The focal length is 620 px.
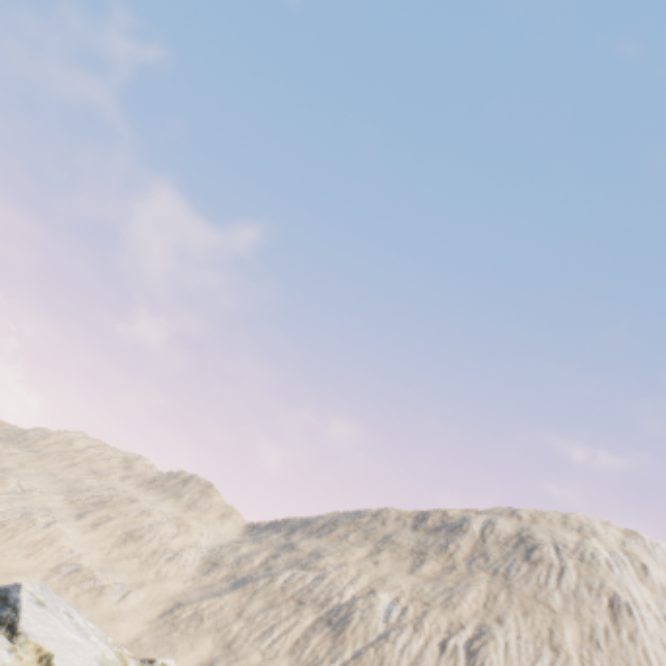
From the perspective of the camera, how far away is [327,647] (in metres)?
61.8

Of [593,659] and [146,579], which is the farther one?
[146,579]

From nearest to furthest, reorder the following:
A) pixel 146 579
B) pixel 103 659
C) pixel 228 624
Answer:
pixel 103 659, pixel 228 624, pixel 146 579

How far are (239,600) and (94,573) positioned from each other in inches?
679

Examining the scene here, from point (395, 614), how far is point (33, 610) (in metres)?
57.1

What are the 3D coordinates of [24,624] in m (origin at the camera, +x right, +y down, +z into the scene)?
(-9.51, 9.02, 17.30)

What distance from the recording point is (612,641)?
6925 centimetres

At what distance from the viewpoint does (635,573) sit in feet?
279

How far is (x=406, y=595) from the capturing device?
2916 inches

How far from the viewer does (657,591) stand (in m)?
82.3

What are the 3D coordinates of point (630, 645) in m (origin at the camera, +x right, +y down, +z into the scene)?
(29.39, 32.56, 69.16)

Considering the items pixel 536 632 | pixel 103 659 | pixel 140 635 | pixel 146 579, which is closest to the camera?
pixel 103 659

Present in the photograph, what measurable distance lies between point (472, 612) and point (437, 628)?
6148mm

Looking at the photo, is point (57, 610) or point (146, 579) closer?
point (57, 610)

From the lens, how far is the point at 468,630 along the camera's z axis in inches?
2651

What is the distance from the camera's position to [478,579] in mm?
79143

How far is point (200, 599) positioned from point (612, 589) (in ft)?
158

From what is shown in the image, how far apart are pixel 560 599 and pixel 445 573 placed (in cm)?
1283

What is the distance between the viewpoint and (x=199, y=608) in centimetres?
6682

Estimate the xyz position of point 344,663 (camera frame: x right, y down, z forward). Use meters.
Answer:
(0.55, 32.11, 59.71)

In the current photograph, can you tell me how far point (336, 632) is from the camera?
64213 mm

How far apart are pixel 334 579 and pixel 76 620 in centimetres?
6092
